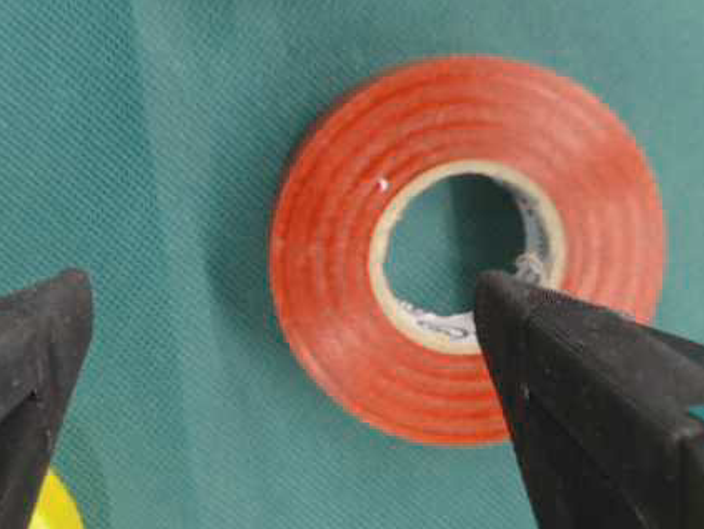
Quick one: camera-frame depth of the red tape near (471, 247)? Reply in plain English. Measured from the camera, the red tape near (471, 247) is 223mm away.
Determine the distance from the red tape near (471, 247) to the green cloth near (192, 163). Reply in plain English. Between the red tape near (471, 247) and the green cloth near (192, 163), the distance is 60mm.
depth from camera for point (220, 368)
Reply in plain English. The depth of point (220, 368) is 221mm.
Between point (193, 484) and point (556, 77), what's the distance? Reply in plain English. The vector from point (193, 484) to point (556, 77) has a length of 112mm.
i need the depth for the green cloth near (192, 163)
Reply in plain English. Looking through the camera, the green cloth near (192, 163) is about 213mm away.
